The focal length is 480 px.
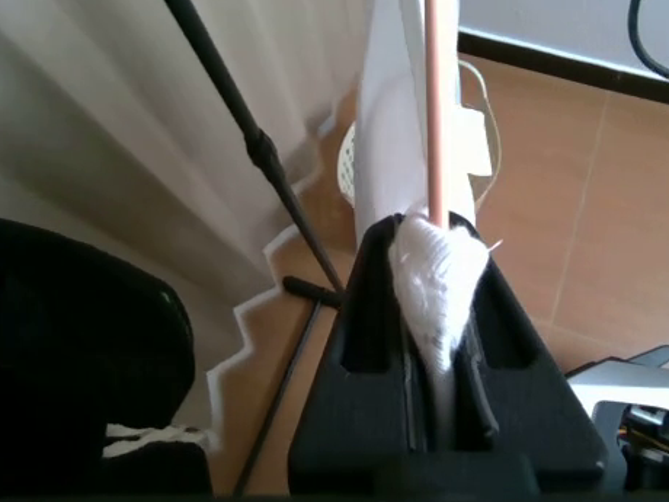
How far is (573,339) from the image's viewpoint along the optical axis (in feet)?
3.743

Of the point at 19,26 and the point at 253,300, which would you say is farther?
the point at 253,300

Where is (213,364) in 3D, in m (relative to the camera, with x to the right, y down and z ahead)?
(-0.304, 0.287, 1.226)

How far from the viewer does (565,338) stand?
1.147 m

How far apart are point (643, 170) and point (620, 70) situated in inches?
11.87

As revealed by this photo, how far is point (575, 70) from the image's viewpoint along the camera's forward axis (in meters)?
1.352

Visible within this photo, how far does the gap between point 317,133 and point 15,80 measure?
84.7 centimetres

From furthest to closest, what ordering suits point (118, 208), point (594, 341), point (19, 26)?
point (594, 341) > point (118, 208) > point (19, 26)

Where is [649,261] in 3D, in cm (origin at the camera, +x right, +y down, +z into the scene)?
(83.5, 2.7, 116.1)

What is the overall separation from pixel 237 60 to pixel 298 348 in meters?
0.733

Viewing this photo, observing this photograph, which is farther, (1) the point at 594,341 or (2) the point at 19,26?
(1) the point at 594,341

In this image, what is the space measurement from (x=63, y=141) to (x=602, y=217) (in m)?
1.243

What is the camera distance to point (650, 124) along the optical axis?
1290mm

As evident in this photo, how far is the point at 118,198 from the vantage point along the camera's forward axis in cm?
73.7

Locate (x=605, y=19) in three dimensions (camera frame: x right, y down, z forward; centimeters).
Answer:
(72.1, -61.7, 116.9)

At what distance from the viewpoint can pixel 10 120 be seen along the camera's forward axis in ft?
1.767

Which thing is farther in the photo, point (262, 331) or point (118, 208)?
point (262, 331)

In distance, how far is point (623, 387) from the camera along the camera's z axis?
34.59 inches

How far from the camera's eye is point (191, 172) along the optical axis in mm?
859

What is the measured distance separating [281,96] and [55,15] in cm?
54.5

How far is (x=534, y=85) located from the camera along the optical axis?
4.682 feet

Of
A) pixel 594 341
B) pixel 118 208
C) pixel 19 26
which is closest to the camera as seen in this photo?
pixel 19 26

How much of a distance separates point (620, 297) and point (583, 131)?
1.689ft
